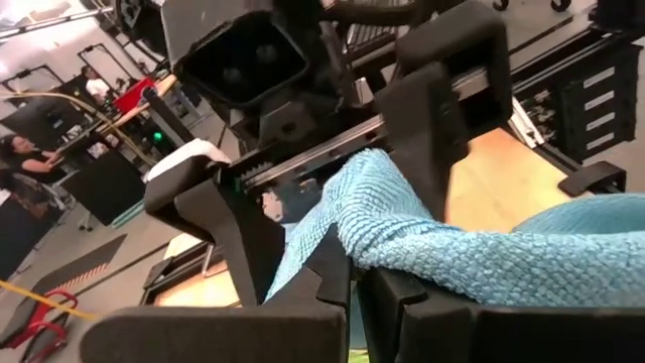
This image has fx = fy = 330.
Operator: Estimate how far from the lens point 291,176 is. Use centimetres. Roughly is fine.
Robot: Measured from the camera, point 291,176 is 17cm away.
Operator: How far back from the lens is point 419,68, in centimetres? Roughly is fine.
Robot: Point 419,68 lies at roughly 12cm from the camera.
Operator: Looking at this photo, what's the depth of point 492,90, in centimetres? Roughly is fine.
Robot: From the lens, point 492,90 is about 13cm away.
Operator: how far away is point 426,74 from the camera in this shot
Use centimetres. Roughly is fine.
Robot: From where the picture was taken, point 426,74 is about 12cm away.
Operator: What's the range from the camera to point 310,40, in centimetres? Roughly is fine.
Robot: The image puts point 310,40 at a depth of 14cm.
